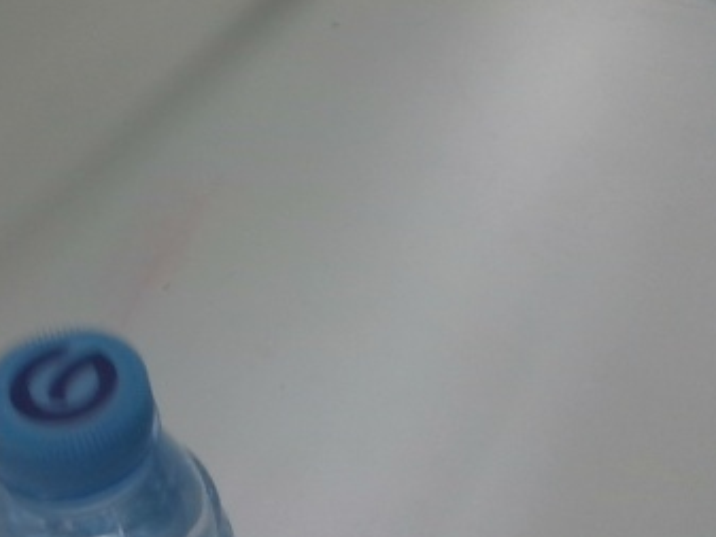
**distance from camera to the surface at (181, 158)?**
approx. 45.6 centimeters

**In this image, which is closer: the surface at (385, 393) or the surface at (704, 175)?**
the surface at (385, 393)

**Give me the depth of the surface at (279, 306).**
approx. 39.5 centimeters

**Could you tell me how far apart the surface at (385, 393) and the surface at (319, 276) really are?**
approx. 6.9 centimeters

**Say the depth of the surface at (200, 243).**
approx. 41.5 centimeters

